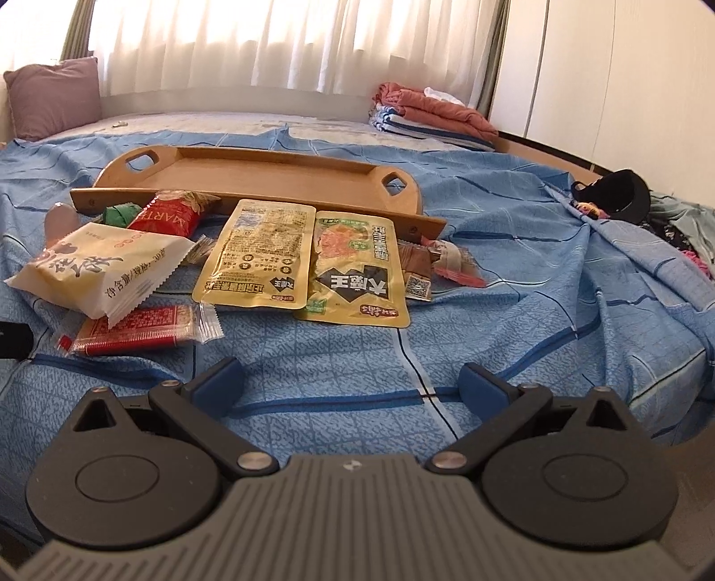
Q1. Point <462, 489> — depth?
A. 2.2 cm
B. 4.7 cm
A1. B. 4.7 cm

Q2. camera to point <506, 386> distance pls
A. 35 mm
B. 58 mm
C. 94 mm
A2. C. 94 mm

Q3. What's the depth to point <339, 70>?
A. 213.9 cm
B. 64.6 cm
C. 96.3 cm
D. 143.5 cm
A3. D. 143.5 cm

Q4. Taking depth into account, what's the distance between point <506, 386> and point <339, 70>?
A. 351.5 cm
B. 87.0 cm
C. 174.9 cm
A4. C. 174.9 cm

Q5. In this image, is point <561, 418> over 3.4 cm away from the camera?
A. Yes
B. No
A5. A. Yes

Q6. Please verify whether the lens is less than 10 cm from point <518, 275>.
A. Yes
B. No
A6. B. No

